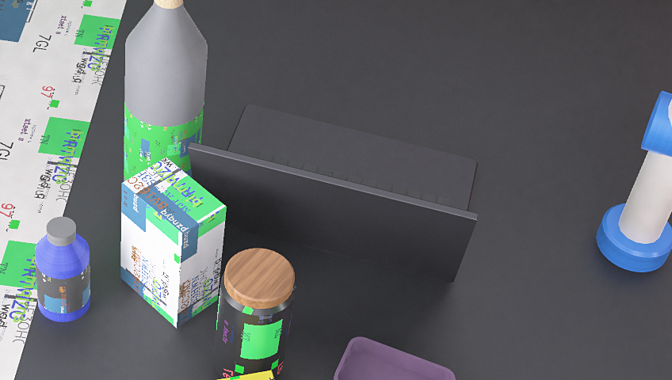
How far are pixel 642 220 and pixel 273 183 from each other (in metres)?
0.457

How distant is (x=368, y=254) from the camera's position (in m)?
1.455

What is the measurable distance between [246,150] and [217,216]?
10.94 inches

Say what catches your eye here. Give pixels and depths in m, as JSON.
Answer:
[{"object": "bottle", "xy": [63, 271], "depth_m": 1.304}, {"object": "box", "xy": [171, 241], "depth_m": 1.289}]

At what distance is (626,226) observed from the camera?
151.0 cm

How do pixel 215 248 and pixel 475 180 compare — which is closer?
pixel 215 248

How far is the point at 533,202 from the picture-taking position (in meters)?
1.588

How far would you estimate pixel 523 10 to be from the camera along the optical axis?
1.869m

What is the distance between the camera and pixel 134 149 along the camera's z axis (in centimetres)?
141.2

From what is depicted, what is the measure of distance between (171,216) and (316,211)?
0.176m

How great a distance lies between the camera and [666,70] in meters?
1.814

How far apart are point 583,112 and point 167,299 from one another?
67.7 centimetres

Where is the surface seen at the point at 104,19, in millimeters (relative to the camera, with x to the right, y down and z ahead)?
(-510, -376, 2758)

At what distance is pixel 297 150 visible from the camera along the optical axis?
1.581 meters

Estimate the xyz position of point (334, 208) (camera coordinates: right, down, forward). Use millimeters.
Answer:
(-2, 20, 1358)

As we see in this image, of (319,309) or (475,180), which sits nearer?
(319,309)

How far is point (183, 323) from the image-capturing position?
1.383m
